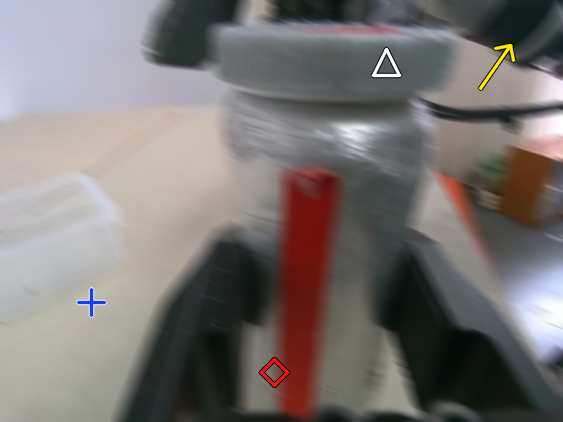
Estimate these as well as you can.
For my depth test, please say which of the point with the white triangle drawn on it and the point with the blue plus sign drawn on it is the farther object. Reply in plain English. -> The point with the blue plus sign drawn on it, I'd say.
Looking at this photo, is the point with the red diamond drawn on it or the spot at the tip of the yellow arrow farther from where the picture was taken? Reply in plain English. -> The spot at the tip of the yellow arrow is further away.
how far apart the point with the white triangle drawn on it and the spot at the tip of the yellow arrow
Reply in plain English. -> Looks like 251 mm.
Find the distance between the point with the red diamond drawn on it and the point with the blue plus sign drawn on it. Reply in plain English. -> 171 mm or so.
